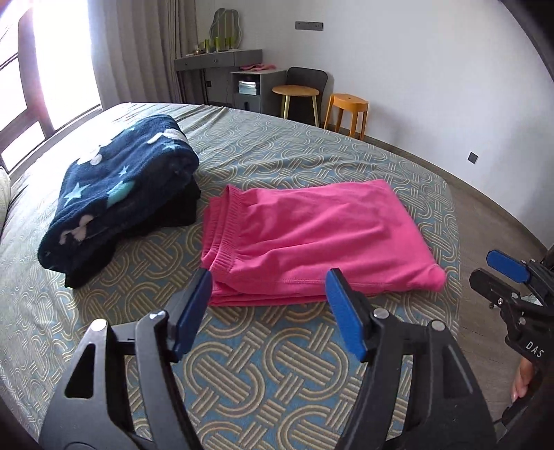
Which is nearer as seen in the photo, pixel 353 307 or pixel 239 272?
pixel 353 307

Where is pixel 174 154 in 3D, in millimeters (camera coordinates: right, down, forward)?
(-122, -85, 249)

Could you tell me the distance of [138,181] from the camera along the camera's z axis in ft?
0.75

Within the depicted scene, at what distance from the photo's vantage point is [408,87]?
133.3cm

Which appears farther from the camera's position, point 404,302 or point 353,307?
point 404,302

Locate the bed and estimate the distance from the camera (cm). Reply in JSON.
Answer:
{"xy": [241, 380], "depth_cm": 16.3}

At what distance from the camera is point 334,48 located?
1.43 meters

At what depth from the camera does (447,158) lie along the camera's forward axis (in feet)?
4.92

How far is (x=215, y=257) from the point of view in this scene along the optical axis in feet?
0.76

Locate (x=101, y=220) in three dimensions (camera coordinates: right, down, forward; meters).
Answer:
(-0.216, 0.000, 0.214)

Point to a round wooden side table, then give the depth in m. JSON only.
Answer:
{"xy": [295, 91], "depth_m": 1.557}

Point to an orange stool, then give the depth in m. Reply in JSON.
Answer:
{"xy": [351, 104], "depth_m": 1.348}

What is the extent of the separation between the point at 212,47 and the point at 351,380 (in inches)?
112.09

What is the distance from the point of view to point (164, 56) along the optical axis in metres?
1.70

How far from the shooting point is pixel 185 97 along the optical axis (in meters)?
2.24

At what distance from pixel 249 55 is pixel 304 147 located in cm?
194.3

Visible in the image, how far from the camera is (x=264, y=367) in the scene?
172mm

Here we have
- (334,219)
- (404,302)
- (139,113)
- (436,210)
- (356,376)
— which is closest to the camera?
(356,376)

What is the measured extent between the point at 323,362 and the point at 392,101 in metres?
2.13

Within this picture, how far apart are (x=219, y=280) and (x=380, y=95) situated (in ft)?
6.90
